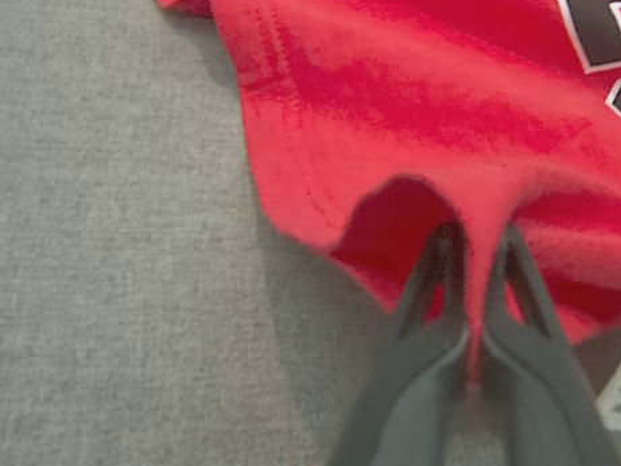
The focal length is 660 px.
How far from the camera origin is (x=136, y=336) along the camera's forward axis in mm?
157

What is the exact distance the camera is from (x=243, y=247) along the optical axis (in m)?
0.175

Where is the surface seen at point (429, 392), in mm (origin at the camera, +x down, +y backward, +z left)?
(18, -74, -13)

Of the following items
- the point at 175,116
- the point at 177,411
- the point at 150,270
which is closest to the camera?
the point at 177,411

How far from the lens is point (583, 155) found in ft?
0.678

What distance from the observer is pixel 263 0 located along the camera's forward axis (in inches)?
9.08

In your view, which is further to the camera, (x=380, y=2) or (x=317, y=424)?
(x=380, y=2)

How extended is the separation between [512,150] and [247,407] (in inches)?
4.64

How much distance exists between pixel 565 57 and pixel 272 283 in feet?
0.491

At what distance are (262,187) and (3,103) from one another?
7.7 centimetres

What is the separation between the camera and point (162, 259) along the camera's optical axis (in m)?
0.170

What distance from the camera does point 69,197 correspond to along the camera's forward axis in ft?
0.592

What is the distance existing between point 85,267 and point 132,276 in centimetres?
1.1

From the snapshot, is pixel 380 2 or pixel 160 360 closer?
pixel 160 360

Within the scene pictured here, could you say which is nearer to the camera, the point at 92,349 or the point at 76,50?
the point at 92,349

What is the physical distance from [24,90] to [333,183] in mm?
92

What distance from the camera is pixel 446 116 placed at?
0.210m

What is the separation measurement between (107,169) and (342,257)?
0.228ft

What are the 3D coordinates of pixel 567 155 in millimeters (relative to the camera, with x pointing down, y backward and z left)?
(-26, -207, -85)

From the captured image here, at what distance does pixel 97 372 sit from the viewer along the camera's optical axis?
0.151 meters

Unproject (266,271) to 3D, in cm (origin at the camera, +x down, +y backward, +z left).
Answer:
(0.9, -17.1, 1.0)

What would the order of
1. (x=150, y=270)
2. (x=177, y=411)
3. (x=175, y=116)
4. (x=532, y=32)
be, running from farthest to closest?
(x=532, y=32), (x=175, y=116), (x=150, y=270), (x=177, y=411)

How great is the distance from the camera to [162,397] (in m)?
0.149
